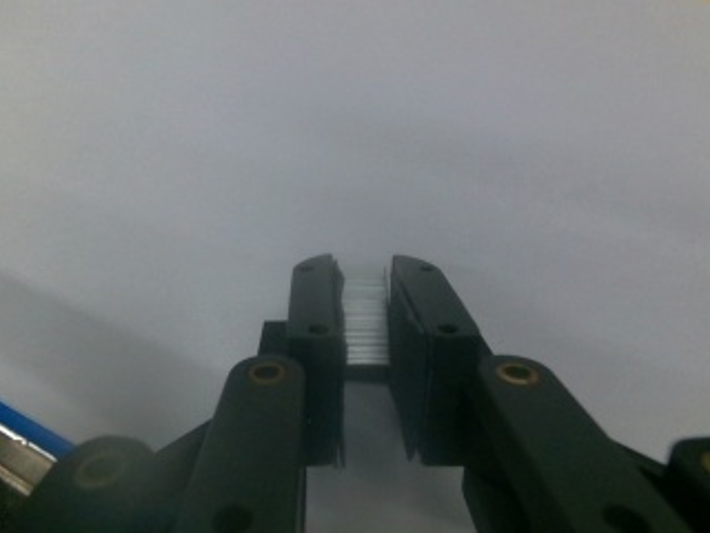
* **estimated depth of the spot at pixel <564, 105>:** 153 mm
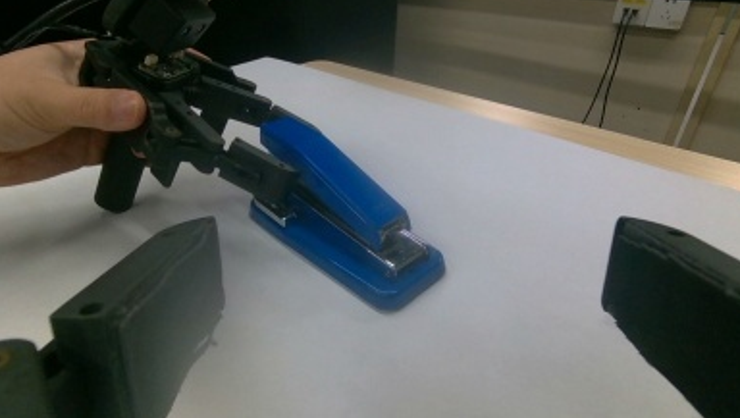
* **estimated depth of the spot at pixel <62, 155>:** 256 mm
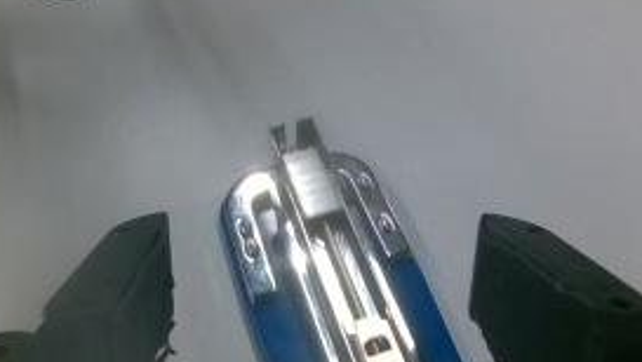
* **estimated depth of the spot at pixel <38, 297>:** 166 mm
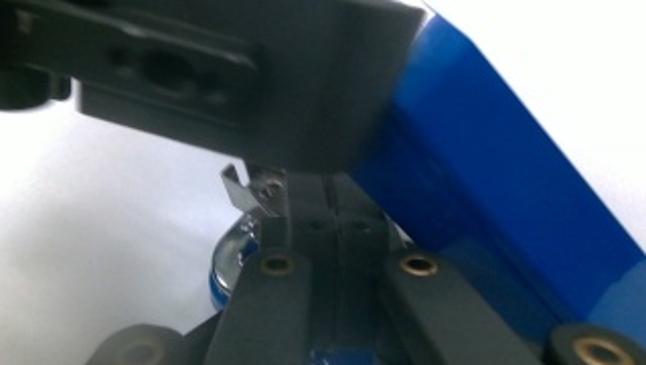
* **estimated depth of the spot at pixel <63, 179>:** 205 mm
